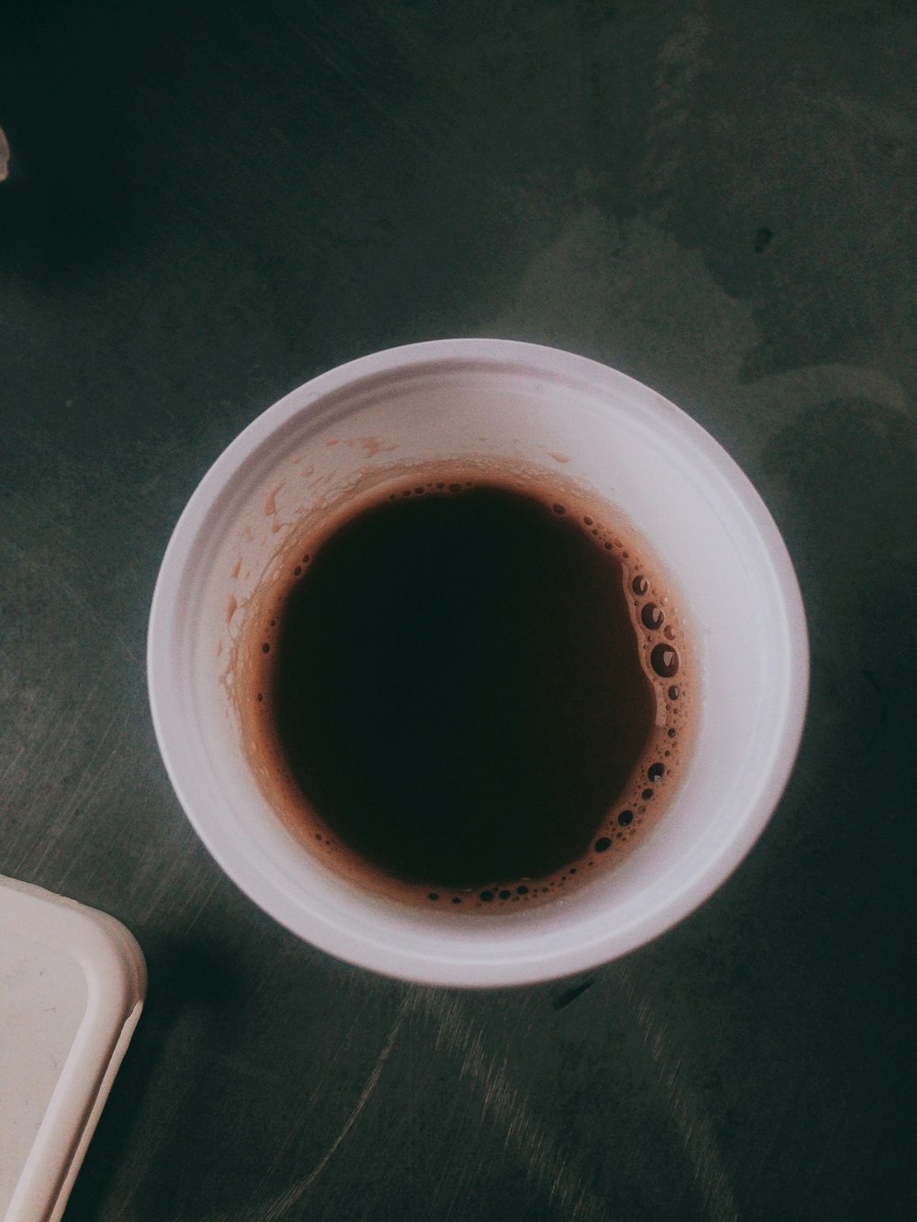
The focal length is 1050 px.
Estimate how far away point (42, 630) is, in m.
0.176
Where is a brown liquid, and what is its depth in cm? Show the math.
Position in the image: (468, 692)
Opposite edges: (251, 681), (684, 703)
Apparent span = sqrt((684 - 251)**2 + (703 - 681)**2) = 434 px
Real span ~ 6.5 cm
Distance = focal length * real span / apparent span = 1050 * 6.5 / 434 = 15.7 cm
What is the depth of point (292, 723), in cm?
15.8
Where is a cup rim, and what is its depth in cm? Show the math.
Position in the image: (372, 940)
Opposite edges: (358, 358), (582, 969)
Apparent span = sqrt((582 - 358)**2 + (969 - 358)**2) = 651 px
Real span ~ 7.4 cm
Distance = focal length * real span / apparent span = 1050 * 7.4 / 651 = 11.9 cm
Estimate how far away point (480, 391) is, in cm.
13.3
